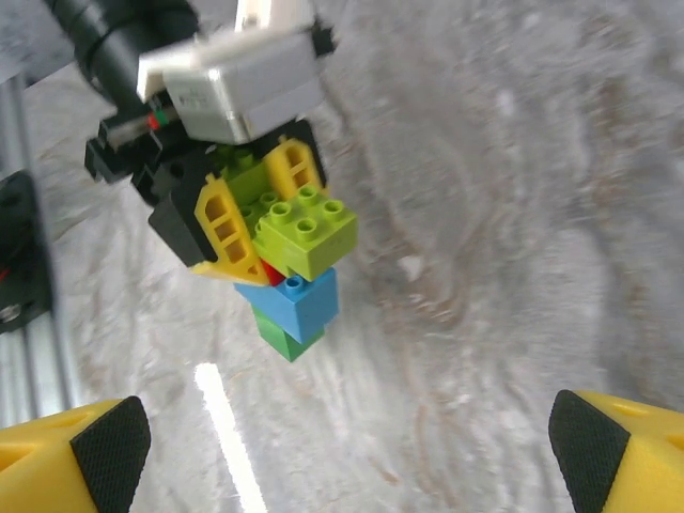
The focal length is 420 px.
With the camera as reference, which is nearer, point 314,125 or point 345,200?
point 345,200

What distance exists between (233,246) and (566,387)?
22.8cm

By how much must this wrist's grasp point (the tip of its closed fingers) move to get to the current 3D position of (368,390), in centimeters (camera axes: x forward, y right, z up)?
(20.4, 1.7, -6.0)

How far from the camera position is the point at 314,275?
0.180 meters

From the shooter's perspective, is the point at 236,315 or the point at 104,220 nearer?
the point at 236,315

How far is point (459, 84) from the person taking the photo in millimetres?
398

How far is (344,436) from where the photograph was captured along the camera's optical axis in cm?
28.8

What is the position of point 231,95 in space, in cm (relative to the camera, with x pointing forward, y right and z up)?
(12.6, -3.4, 4.9)

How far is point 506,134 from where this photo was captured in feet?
1.189

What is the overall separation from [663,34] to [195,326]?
484mm

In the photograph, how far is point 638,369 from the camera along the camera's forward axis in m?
0.264

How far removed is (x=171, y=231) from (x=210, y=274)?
0.026 m

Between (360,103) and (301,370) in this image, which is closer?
(301,370)

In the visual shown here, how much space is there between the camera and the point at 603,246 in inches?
11.90

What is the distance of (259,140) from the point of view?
201 millimetres

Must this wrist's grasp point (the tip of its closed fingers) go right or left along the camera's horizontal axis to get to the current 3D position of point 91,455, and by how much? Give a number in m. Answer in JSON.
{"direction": "left", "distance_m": 0.047}

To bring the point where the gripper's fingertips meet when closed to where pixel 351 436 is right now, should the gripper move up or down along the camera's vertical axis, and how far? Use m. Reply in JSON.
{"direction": "down", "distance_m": 0.088}

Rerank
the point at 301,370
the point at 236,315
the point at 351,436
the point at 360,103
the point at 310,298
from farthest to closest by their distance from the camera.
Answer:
the point at 360,103 → the point at 236,315 → the point at 301,370 → the point at 351,436 → the point at 310,298

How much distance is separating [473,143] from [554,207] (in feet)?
0.293

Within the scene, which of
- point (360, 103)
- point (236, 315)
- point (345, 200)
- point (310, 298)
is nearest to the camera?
point (310, 298)

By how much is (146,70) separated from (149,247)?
0.279m

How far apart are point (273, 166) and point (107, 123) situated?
2.87 inches

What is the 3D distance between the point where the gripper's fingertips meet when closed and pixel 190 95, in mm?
111

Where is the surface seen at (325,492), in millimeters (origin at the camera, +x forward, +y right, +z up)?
(275, -12, -156)

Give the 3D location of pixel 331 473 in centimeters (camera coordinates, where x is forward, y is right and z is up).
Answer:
(27.9, -0.8, -14.6)

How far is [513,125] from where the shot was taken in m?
0.364

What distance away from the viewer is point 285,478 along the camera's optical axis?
0.284 meters
